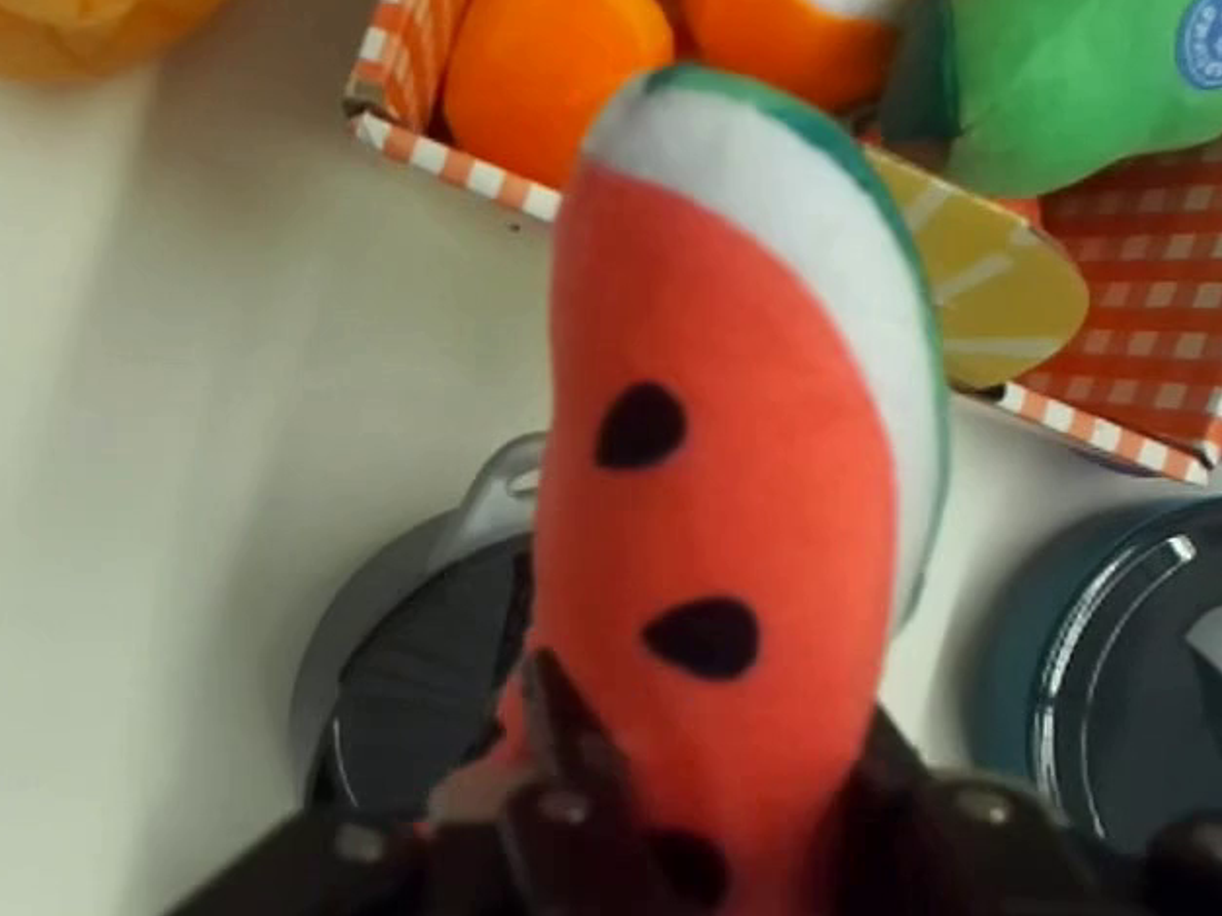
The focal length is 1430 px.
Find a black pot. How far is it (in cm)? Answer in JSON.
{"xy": [414, 675], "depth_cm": 26.7}
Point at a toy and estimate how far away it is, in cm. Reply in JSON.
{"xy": [725, 499], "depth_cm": 13.4}
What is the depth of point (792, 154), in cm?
13.3
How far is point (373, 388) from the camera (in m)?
0.34
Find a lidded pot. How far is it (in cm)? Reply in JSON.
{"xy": [1213, 675], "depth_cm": 35.9}
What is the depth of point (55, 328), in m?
0.33
